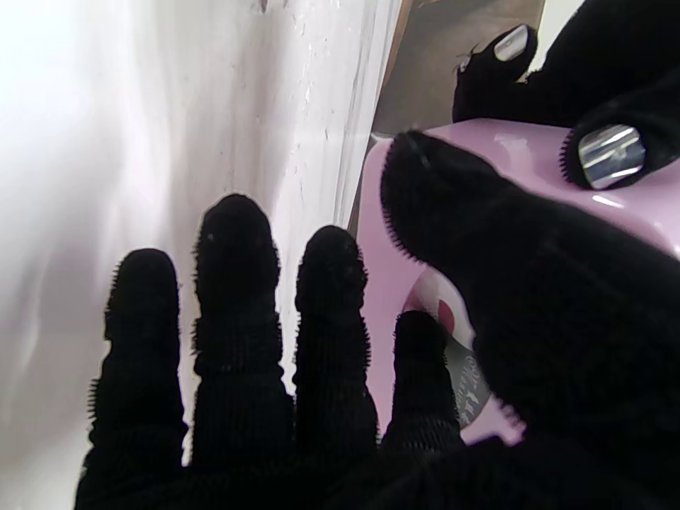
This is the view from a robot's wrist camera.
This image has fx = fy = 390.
So how far away from us is the spot at (x=674, y=180) in this picture? (Unit: meters) Tell me briefly.
Answer:
About 0.117 m.
Of the two, the spot at (x=656, y=105) and the spot at (x=631, y=29), which one is farther back? Answer in a sentence.
Answer:
The farther one is the spot at (x=631, y=29).
how far away is the spot at (x=23, y=406) from the camera in this shot
(Unit: meters) Tell me briefly.
Answer:
Maybe 0.116 m.
Could you check which is nearer to the camera, the spot at (x=300, y=177) or the spot at (x=410, y=218)? Tell me briefly.
Answer:
Closer: the spot at (x=410, y=218)
